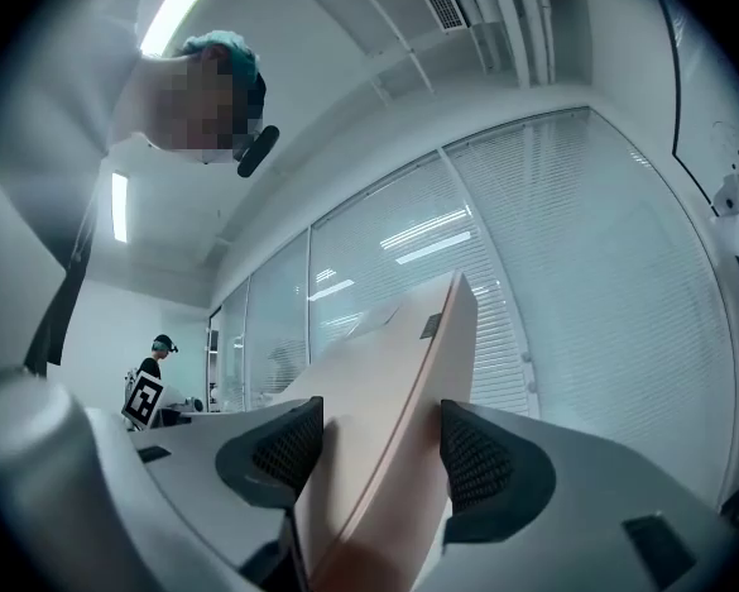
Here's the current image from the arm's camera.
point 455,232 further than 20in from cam yes
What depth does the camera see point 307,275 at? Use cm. The depth is 133.7cm.
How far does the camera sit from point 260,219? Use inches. The camera is 90.4in from point 260,219.
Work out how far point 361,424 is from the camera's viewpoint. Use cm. 9.1cm.
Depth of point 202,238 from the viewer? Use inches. Approximately 102.5in.
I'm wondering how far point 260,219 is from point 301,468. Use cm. Best guess: 287.3cm.
